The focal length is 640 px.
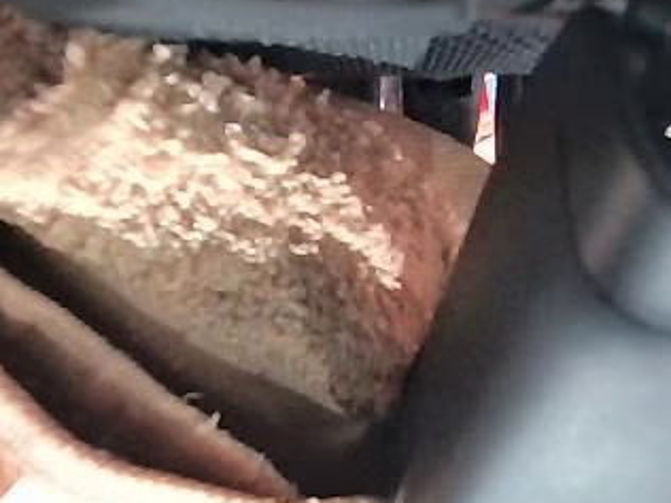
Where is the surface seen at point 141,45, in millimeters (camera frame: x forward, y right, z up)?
(77, -23, 24)

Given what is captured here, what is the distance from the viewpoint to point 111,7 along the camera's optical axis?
6.3 cm

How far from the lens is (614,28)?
0.059 m

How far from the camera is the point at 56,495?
0.315ft

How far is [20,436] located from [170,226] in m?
0.039

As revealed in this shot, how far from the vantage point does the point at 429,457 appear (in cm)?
8.8

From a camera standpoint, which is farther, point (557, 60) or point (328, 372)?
point (328, 372)

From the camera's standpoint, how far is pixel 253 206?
0.271ft

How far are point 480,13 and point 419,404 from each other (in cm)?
5.2

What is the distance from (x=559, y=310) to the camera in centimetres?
6.5

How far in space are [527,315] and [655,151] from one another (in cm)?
2.3

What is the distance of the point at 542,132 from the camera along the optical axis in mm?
67

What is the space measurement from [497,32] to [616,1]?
0.018 m

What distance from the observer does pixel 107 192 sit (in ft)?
0.264

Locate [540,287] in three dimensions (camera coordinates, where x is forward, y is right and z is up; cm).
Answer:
(6.7, 2.2, -0.4)

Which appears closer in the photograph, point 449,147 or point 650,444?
point 650,444

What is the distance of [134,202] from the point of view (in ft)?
0.265

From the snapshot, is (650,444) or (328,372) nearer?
(650,444)

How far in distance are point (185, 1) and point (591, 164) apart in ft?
0.134

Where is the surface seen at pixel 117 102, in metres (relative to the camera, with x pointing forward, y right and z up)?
(0.079, -0.026, 0.018)
